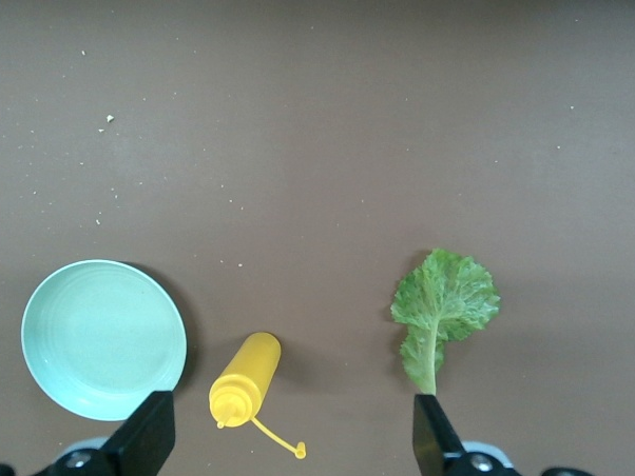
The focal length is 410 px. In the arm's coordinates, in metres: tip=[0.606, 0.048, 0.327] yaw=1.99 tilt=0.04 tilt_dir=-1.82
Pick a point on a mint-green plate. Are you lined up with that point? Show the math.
Mint-green plate: at (104, 334)
Going straight down, the gripper lands at: (322, 279)
Gap right in the picture ~ -0.270 m
Gap up in the picture ~ -0.065 m
Picture right, in the arm's axes = (cos(yaw), sin(yaw)) = (cos(1.99), sin(1.99)) = (-0.407, 0.913)
Picture up, in the arm's axes = (-sin(yaw), cos(yaw)) = (-0.913, -0.407)
Move = gap right * picture right + gap up * picture up = -0.270 * (-0.407, 0.913) + (-0.065) * (-0.913, -0.407) = (0.169, -0.220) m
Target = tip + move = (0.606, 0.048) + (0.169, -0.220) = (0.775, -0.172) m
Length of the move = sqrt(0.169**2 + (-0.220)**2) = 0.277 m
Lined up (within 0.02 m)? 0.277 >= 0.02, so no
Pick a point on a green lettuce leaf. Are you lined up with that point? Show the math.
Green lettuce leaf: at (446, 299)
Going straight down, the gripper lands at: (322, 279)
Gap right in the picture ~ 0.144 m
Gap up in the picture ~ -0.023 m
Picture right, in the arm's axes = (cos(yaw), sin(yaw)) = (cos(1.99), sin(1.99)) = (-0.407, 0.913)
Picture up, in the arm's axes = (-sin(yaw), cos(yaw)) = (-0.913, -0.407)
Move = gap right * picture right + gap up * picture up = 0.144 * (-0.407, 0.913) + (-0.023) * (-0.913, -0.407) = (-0.038, 0.141) m
Target = tip + move = (0.606, 0.048) + (-0.038, 0.141) = (0.568, 0.189) m
Length of the move = sqrt((-0.038)**2 + 0.141**2) = 0.146 m
Lined up (within 0.02 m)? 0.146 >= 0.02, so no
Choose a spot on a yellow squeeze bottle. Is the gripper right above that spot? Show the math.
Yellow squeeze bottle: at (238, 392)
Going straight down, the gripper lands at: (322, 279)
Gap right in the picture ~ -0.070 m
Gap up in the picture ~ -0.076 m
Picture right, in the arm's axes = (cos(yaw), sin(yaw)) = (cos(1.99), sin(1.99)) = (-0.407, 0.913)
Picture up, in the arm's axes = (-sin(yaw), cos(yaw)) = (-0.913, -0.407)
Move = gap right * picture right + gap up * picture up = -0.070 * (-0.407, 0.913) + (-0.076) * (-0.913, -0.407) = (0.098, -0.033) m
Target = tip + move = (0.606, 0.048) + (0.098, -0.033) = (0.704, 0.015) m
Length of the move = sqrt(0.098**2 + (-0.033)**2) = 0.103 m
Lined up (within 0.02 m)? 0.103 >= 0.02, so no
